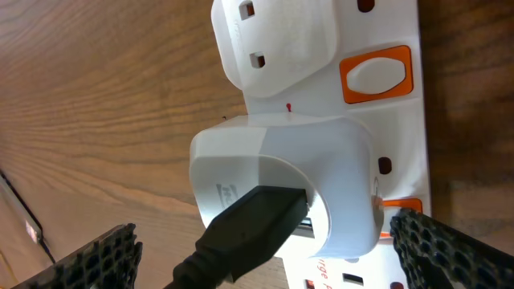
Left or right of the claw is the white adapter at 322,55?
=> Easy: right.
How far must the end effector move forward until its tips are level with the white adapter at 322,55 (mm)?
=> The white adapter at 322,55: 19 millimeters.
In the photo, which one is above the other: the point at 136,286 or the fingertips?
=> In the photo, the fingertips are above the point at 136,286.
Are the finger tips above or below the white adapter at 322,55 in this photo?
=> The finger tips appear below the white adapter at 322,55 in the photo.
